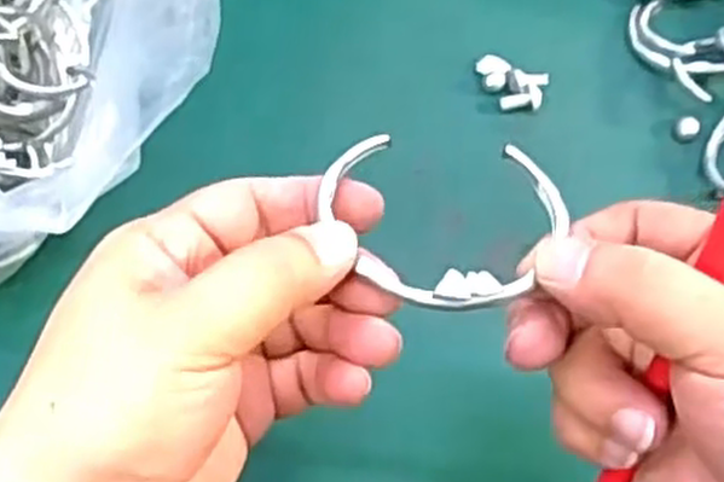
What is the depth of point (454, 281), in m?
0.248
